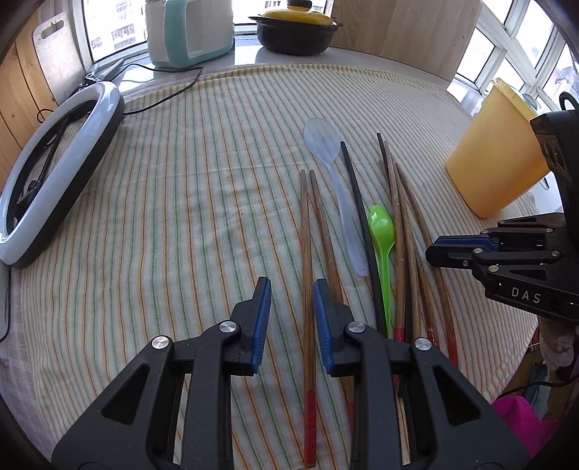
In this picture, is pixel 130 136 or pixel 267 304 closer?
pixel 267 304

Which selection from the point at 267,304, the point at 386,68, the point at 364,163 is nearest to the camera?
the point at 267,304

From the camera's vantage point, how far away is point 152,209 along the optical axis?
0.15 metres

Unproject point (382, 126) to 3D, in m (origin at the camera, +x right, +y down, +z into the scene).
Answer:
(0.114, -0.126, 0.238)

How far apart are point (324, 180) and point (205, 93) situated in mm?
189

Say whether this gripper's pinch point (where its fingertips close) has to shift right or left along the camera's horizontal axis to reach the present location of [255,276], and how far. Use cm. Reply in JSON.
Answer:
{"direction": "left", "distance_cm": 2.1}

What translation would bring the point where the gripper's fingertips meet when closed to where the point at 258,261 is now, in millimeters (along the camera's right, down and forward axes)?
(-20, -13, 11)

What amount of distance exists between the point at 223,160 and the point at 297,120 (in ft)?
0.31

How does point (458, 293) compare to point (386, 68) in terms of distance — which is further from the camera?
point (386, 68)

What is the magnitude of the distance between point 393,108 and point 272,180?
23.9cm

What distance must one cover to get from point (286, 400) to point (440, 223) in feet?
0.65

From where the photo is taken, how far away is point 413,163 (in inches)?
8.44

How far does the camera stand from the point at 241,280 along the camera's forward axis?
0.14 m

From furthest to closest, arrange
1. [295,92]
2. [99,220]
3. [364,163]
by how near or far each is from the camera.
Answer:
[295,92], [364,163], [99,220]

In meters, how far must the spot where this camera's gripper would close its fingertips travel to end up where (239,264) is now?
0.04

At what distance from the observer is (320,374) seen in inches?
4.48

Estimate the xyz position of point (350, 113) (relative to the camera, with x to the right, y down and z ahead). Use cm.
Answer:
(7.4, -14.0, 24.0)

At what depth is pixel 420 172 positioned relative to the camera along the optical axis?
8.29 inches

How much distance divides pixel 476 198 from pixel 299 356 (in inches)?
9.55

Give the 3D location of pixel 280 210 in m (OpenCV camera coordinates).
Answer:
(-0.007, -0.013, 0.162)

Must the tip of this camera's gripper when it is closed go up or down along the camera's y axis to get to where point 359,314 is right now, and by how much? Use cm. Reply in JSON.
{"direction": "down", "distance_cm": 2.2}

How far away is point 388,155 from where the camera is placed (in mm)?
208

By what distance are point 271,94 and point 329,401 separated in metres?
0.30

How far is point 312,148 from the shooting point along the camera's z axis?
0.20 meters

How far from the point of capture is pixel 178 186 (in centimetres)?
15.9

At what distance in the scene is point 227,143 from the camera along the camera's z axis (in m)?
0.19
